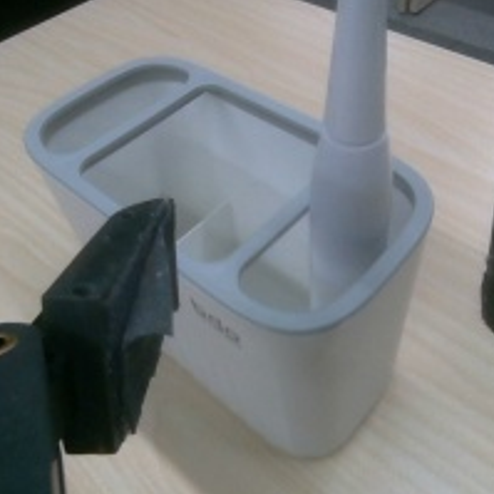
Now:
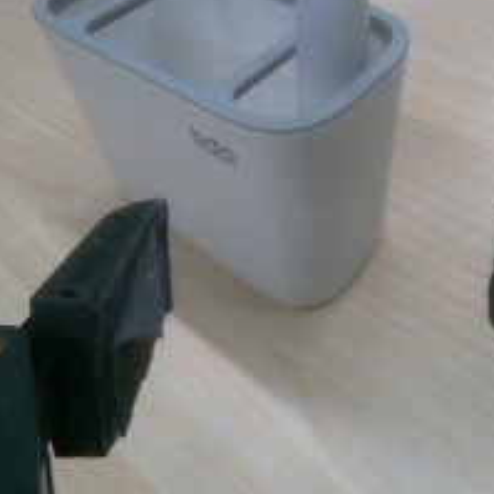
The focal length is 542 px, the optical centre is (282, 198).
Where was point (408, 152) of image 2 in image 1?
[419, 265]
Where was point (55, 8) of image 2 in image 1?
[48, 136]
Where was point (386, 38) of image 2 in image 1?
[409, 197]
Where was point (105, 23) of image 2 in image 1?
[101, 158]
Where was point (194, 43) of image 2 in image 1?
[197, 157]
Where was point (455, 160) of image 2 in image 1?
[469, 276]
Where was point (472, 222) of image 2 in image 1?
[489, 354]
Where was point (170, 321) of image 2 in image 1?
[162, 466]
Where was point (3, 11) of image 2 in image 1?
[1, 80]
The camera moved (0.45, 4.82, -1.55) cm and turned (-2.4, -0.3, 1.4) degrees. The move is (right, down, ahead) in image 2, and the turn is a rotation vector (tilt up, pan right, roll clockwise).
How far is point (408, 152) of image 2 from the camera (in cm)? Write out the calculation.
In image 1: (419, 265)
Lens distortion: small
Without the rotation = (419, 265) rotated by (2.4, 0.3, -1.4) degrees = (423, 239)
Disparity in y = 239 - 152 = 87 px
Pixels from centre = 239 - 198 = 41 px
Depth = (focal length × move down - pixels from centre × move ahead) / disparity = (542 × 4.82 - 41 × (-1.55)) / 87 = (2612.44 - (-63.55)) / 87 = 2675.99 / 87 = 30.8 cm
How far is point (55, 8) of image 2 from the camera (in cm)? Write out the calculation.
In image 1: (48, 136)
Lens distortion: small
Without the rotation = (48, 136) rotated by (2.4, 0.3, -1.4) degrees = (48, 119)
Disparity in y = 119 - 8 = 111 px
Pixels from centre = 119 - 198 = -79 px
Depth = (focal length × move down - pixels from centre × move ahead) / disparity = (542 × 4.82 - (-79) × (-1.55)) / 111 = (2612.44 - 122.45) / 111 = 2489.99 / 111 = 22.4 cm
